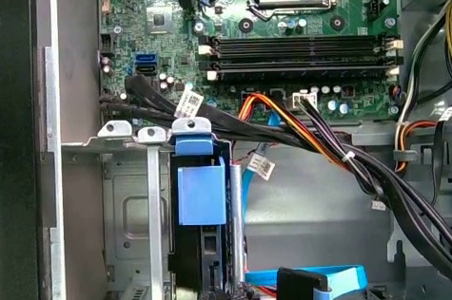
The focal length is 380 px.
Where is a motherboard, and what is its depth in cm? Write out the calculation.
Location: (223, 13)
Edges: (100, 25), (397, 25)
Size in pixels = 397 − 100 = 297 px
Actual size ≈ 24.3 cm
Distance from the camera = focal length × actual size / size in pixels = 380 × 24.3 / 297 = 31.1 cm
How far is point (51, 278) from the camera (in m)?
0.159
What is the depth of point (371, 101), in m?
0.308
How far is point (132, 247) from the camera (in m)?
0.322
